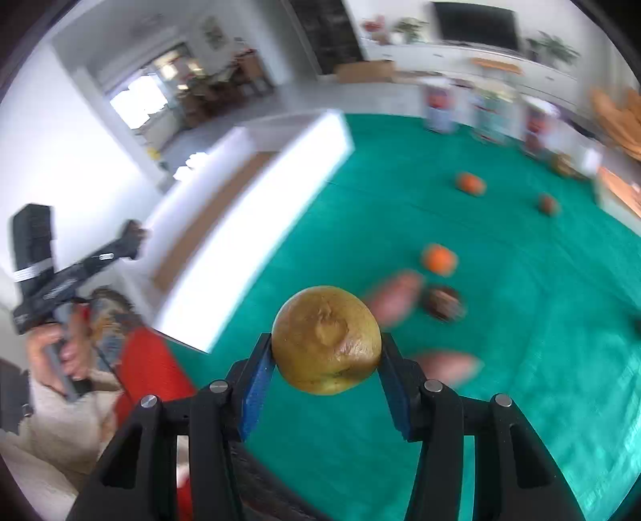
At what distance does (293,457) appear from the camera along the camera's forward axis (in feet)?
0.70

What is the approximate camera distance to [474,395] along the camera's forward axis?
0.615ft

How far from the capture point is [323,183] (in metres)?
0.43

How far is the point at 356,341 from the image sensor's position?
92 millimetres

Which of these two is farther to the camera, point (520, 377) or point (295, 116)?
point (295, 116)

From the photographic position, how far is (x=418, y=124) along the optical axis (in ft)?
1.49

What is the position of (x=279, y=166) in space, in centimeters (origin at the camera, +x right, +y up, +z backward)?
(-6.9, 17.0, -35.1)

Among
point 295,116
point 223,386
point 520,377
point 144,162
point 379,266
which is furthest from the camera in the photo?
point 144,162

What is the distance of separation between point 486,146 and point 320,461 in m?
0.57

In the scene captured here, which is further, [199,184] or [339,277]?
[199,184]

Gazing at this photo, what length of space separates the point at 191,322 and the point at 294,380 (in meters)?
0.29

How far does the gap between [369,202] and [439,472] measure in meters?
0.37

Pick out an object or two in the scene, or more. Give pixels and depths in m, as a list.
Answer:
- yellow-brown fruit (327, 339): 0.091 m

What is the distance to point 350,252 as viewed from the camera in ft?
1.08

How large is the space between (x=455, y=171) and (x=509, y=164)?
11.8 cm

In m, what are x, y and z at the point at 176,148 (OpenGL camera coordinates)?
(-2.784, 2.417, -3.585)

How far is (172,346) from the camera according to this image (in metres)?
0.35

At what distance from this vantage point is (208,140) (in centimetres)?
292.6
